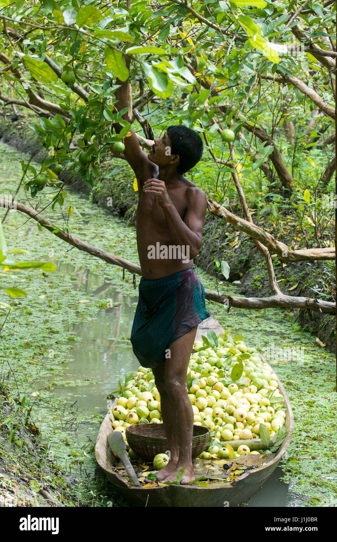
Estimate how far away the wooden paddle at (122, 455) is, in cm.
509.0
